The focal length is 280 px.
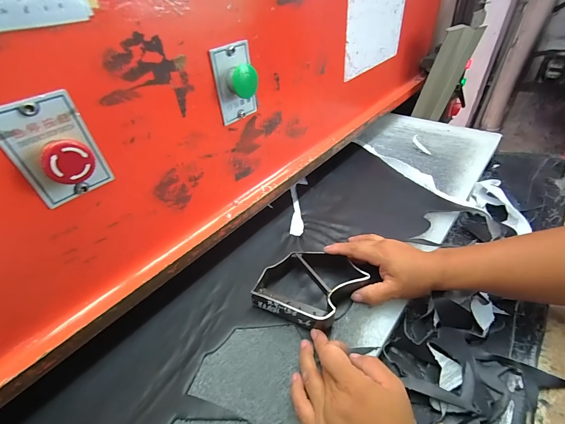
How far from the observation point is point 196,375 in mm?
324

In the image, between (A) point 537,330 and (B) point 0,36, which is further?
(A) point 537,330

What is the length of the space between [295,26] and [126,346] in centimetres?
49.0

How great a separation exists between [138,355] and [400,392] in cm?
30.0

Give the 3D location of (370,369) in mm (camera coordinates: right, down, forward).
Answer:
(90, 162, 290)

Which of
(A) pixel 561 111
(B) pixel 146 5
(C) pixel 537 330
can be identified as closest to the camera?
(B) pixel 146 5

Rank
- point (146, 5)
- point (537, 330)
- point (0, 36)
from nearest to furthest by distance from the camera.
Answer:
point (0, 36) < point (146, 5) < point (537, 330)

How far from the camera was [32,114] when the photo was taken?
0.224 metres

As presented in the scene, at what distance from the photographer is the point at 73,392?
31.9 cm

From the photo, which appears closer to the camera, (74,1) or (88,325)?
(74,1)

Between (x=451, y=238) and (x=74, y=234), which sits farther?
(x=451, y=238)

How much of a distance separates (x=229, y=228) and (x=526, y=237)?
0.387m

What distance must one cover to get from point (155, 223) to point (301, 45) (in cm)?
33.9

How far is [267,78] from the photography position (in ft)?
1.331

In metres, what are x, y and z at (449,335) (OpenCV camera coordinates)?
(0.209, 0.154, 0.355)

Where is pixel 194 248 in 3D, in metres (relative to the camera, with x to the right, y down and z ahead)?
(-0.122, 0.051, 0.392)

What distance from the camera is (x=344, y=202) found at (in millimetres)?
540

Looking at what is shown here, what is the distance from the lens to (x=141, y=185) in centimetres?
32.1

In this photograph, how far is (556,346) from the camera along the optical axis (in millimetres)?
338

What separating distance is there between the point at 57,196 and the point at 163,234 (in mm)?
127

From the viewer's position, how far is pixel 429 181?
55.7 centimetres

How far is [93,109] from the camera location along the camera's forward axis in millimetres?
257

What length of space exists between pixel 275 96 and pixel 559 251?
15.87 inches
